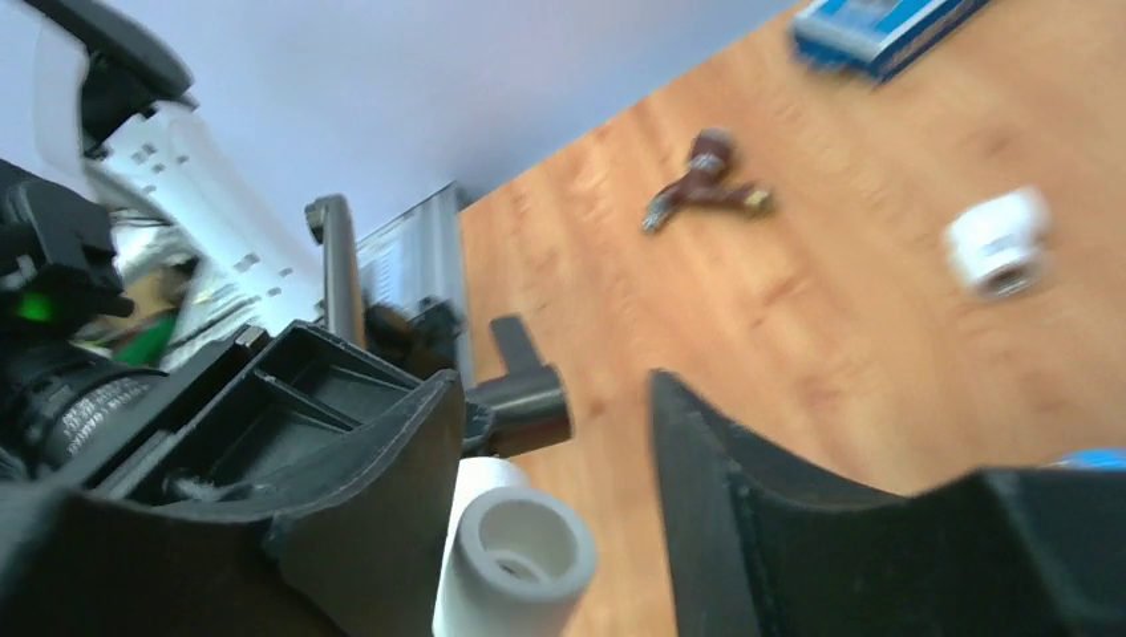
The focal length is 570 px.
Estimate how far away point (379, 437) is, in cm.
9.7
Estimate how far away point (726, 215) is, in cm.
49.6
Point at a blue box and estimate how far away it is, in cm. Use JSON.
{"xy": [870, 36], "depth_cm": 47.2}
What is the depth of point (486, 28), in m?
0.62
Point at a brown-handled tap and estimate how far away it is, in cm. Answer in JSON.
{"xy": [697, 189], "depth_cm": 50.1}
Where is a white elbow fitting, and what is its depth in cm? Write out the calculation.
Pixel: (995, 255)
Opposite edges: (986, 202), (1019, 290)
Size in pixels = sqrt((1019 - 986)^2 + (290 - 202)^2) = 94 px
Real size: about 5.7 cm
Distance from the camera = focal length * real size / size in pixels = 570 * 5.7 / 94 = 34.6 cm
